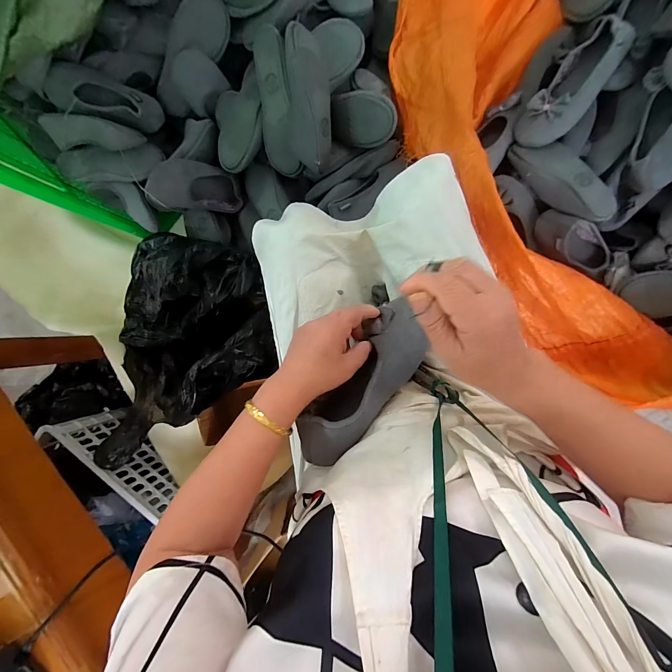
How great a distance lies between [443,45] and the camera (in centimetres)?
64.5

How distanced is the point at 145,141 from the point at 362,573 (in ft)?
2.90

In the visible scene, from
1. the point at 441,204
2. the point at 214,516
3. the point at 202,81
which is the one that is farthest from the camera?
the point at 202,81

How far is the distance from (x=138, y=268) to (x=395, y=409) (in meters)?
0.73

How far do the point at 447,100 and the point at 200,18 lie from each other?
0.54m

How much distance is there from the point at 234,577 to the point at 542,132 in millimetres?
896

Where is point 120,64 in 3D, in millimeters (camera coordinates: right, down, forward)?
(-472, -596, 696)

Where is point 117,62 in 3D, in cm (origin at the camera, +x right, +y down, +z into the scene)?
(-47.7, -59.7, 69.3)

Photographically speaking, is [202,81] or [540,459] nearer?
[540,459]

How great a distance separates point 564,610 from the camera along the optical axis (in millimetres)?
155

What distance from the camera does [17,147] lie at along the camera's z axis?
2.302ft

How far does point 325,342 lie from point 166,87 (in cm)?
76.8

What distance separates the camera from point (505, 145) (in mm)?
691

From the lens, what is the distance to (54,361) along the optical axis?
0.66m

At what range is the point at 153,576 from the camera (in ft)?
0.84

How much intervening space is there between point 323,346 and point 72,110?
77.8 cm

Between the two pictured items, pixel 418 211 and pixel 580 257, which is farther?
pixel 580 257

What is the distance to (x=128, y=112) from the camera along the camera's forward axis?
2.124ft

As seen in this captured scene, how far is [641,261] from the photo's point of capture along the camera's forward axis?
2.203 feet

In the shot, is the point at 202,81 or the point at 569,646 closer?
the point at 569,646

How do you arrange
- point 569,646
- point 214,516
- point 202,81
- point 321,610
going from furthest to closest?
point 202,81 > point 214,516 > point 321,610 > point 569,646

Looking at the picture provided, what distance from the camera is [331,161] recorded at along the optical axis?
72.8cm

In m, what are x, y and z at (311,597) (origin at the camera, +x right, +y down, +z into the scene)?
(-0.015, 0.158, 0.192)
